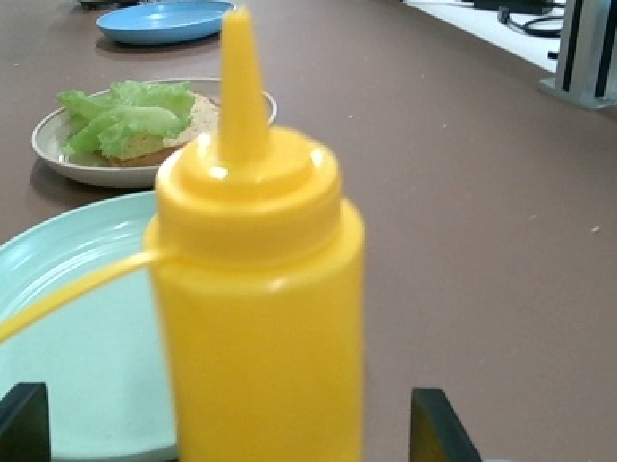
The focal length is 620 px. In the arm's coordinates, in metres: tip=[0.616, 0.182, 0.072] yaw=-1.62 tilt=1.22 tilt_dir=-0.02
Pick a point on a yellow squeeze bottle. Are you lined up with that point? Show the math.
Yellow squeeze bottle: pixel (257, 230)
Going straight down, the gripper lands at: (236, 401)
Error right in the picture ≈ 0.012 m
Error up in the picture ≈ -0.023 m, after correcting for the viewing angle (in raw pixels, the point is above the landing spot)
Picture right, in the arm's axes = (cos(yaw), sin(yaw)) = (cos(-1.62), sin(-1.62)) = (-0.049, -0.999)
Picture up, in the arm's axes = (-sin(yaw), cos(yaw)) = (0.999, -0.049)
Move = error right · picture right + error up · picture up = 0.012 · (-0.049, -0.999) + (-0.023) · (0.999, -0.049) = (-0.024, -0.011) m
Target = tip + move = (0.616, 0.182) + (-0.024, -0.011) = (0.592, 0.171) m
Length of the move = √((-0.024)² + (-0.011)²) = 0.026 m
Lined up (within 0.02 m)? 0.026 ≥ 0.02, so no
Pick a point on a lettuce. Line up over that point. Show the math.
Lettuce: pixel (136, 109)
Going straight down, the gripper lands at: (236, 401)
Error right in the picture ≈ -0.086 m
Error up in the picture ≈ 0.290 m
Picture right, in the arm's axes = (cos(yaw), sin(yaw)) = (cos(-1.62), sin(-1.62)) = (-0.049, -0.999)
Picture up, in the arm's axes = (-sin(yaw), cos(yaw)) = (0.999, -0.049)
Move = error right · picture right + error up · picture up = -0.086 · (-0.049, -0.999) + 0.290 · (0.999, -0.049) = (0.294, 0.072) m
Target = tip + move = (0.616, 0.182) + (0.294, 0.072) = (0.910, 0.254) m
Length of the move = √(0.294² + 0.072²) = 0.303 m
Lined up before the move (within 0.02 m)? 0.303 ≥ 0.02, so no
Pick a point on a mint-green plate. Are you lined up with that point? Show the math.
Mint-green plate: pixel (98, 349)
Going straight down, the gripper lands at: (236, 401)
Error right in the picture ≈ -0.078 m
Error up in the picture ≈ 0.106 m
Picture right, in the arm's axes = (cos(yaw), sin(yaw)) = (cos(-1.62), sin(-1.62)) = (-0.049, -0.999)
Picture up, in the arm's axes = (-sin(yaw), cos(yaw)) = (0.999, -0.049)
Move = error right · picture right + error up · picture up = -0.078 · (-0.049, -0.999) + 0.106 · (0.999, -0.049) = (0.110, 0.073) m
Target = tip + move = (0.616, 0.182) + (0.110, 0.073) = (0.726, 0.255) m
Length of the move = √(0.110² + 0.073²) = 0.132 m
Lined up (within 0.02 m)? 0.132 ≥ 0.02, so no
